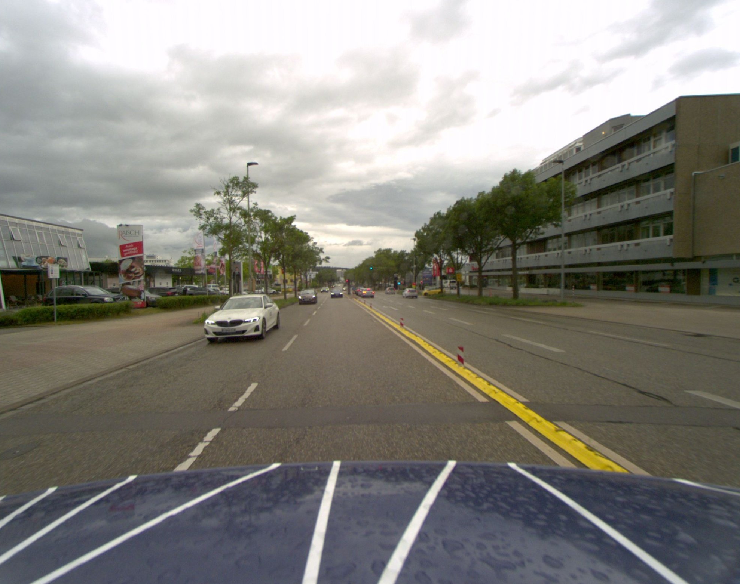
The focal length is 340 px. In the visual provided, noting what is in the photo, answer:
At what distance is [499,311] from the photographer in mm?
23496

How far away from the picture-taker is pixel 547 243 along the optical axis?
50845 millimetres

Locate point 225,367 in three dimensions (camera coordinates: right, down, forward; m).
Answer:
(-3.28, 1.70, 7.38)

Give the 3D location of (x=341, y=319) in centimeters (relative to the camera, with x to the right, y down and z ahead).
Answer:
(-160, 143, 1770)

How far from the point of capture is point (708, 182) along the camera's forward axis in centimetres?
2926

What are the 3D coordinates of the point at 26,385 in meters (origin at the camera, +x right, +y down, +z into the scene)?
(-6.37, 1.73, 5.70)

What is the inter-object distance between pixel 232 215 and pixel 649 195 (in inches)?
1406

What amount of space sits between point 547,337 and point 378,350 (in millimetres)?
6059

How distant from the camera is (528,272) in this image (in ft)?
184

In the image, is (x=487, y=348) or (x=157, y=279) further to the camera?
(x=157, y=279)

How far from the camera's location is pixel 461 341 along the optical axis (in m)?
10.7

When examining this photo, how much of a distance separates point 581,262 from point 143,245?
4422cm

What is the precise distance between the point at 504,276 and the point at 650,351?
57.4m

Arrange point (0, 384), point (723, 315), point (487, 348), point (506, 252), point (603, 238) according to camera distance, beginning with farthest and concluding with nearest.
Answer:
point (506, 252), point (603, 238), point (723, 315), point (487, 348), point (0, 384)

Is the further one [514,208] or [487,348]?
[514,208]

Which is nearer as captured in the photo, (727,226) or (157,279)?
(727,226)

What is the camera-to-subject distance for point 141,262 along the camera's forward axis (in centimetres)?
2078

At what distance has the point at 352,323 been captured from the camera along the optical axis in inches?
620

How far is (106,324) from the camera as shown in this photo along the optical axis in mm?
14601

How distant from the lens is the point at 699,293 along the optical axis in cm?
3030

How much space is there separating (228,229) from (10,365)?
12.0 metres

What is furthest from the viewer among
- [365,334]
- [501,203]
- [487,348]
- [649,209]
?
[649,209]

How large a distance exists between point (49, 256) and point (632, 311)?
46.5 meters
